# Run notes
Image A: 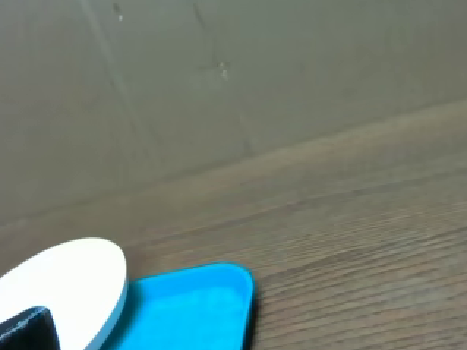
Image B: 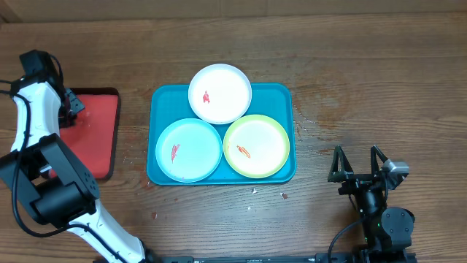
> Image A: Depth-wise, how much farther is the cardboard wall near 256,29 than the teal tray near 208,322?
18.7 centimeters
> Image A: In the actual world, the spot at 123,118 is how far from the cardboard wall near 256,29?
22.6 centimeters
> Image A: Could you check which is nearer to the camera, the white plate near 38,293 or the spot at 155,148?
the white plate near 38,293
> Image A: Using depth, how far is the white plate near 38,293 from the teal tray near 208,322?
20.7 centimeters
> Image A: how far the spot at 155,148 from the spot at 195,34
17.6 centimeters
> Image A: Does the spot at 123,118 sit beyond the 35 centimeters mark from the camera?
yep
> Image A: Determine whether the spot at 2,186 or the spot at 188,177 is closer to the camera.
the spot at 188,177
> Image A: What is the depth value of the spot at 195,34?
59.3 centimeters
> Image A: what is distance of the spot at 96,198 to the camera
73.8 centimeters
